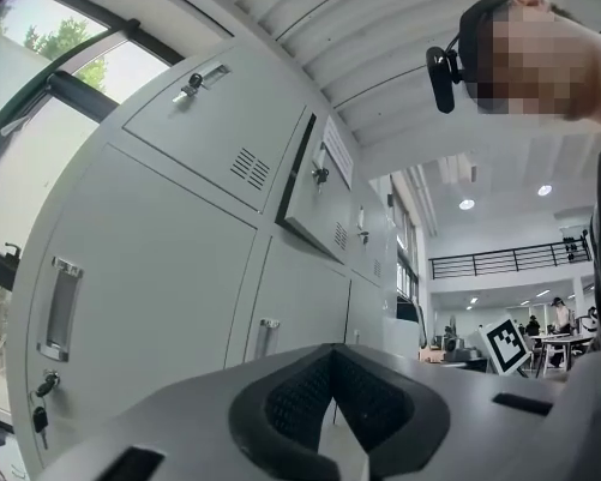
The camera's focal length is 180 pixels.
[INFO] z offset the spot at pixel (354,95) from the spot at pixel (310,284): 86.9 centimeters
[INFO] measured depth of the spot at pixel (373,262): 66.9 centimeters
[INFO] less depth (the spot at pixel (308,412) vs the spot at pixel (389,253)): The spot at pixel (308,412)
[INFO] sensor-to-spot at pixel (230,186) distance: 30.2 centimeters
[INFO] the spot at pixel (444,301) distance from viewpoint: 465.0 centimeters
